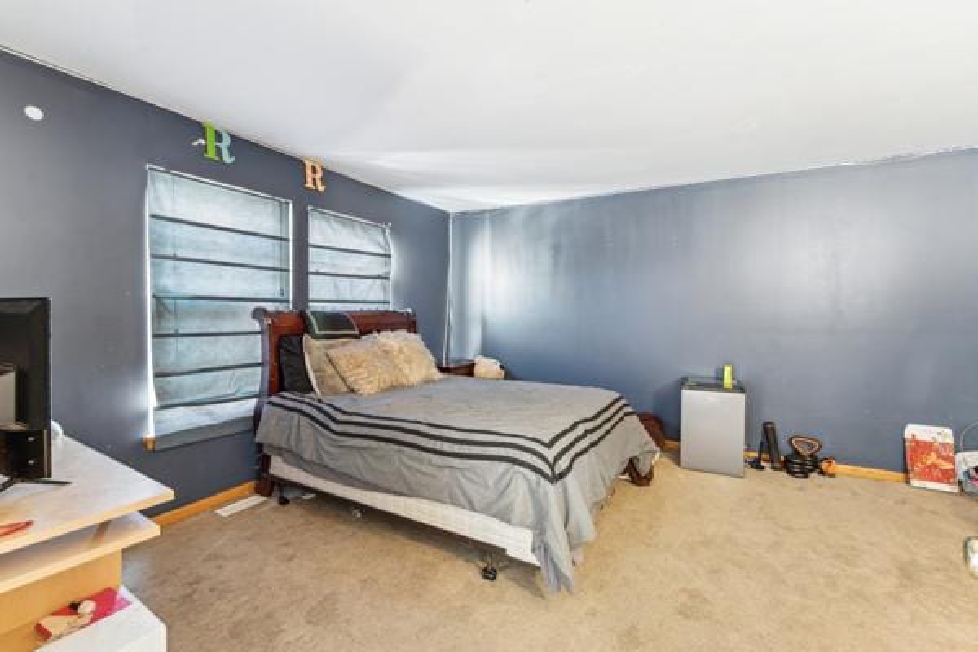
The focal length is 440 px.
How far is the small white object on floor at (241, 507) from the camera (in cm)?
278.7
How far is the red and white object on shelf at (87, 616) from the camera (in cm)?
114.2
